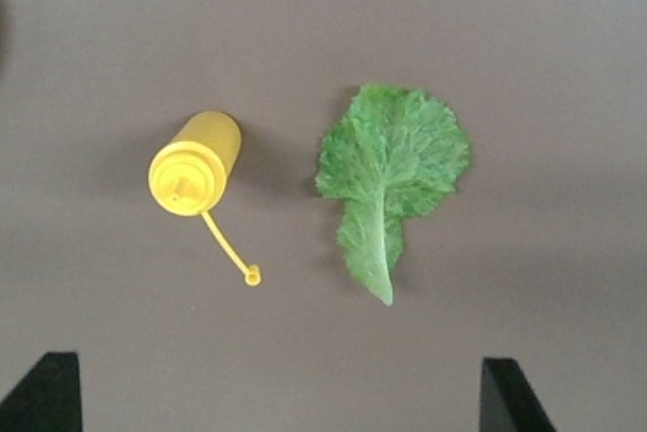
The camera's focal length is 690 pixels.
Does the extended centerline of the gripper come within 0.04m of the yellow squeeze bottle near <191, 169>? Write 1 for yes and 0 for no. 0
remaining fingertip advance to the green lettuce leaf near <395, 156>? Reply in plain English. Close to 0.382m.
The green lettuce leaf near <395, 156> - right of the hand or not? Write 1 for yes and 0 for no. 1
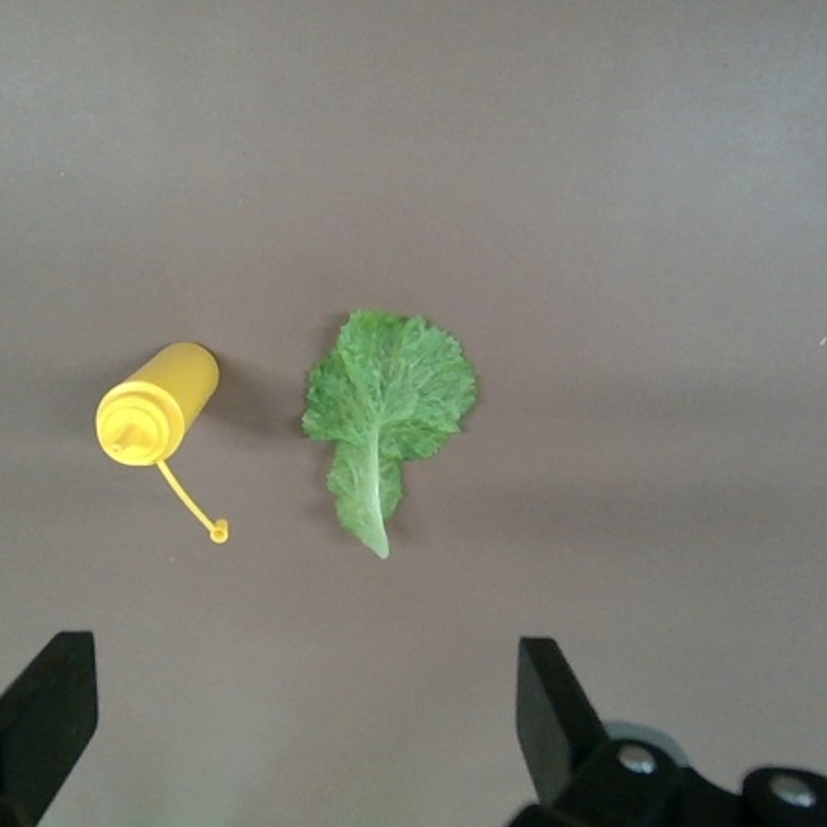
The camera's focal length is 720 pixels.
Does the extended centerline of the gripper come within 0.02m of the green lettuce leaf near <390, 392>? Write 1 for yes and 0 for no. 0
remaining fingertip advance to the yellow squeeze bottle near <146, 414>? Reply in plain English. Close to 0.218m.
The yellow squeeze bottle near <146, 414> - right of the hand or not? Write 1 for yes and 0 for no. 0
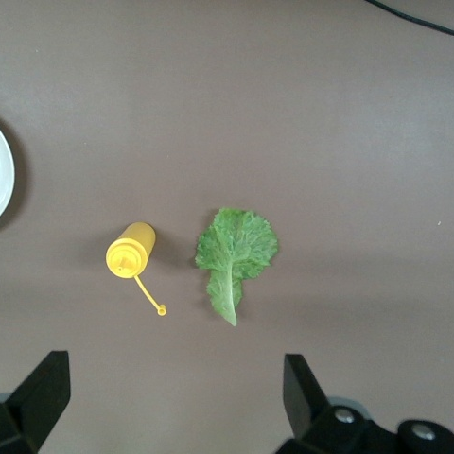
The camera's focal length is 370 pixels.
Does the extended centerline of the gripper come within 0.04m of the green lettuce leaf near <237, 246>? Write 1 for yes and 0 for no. 0
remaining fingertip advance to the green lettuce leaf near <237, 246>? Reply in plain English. Close to 0.383m.
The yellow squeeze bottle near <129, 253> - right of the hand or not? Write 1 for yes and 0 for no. 0
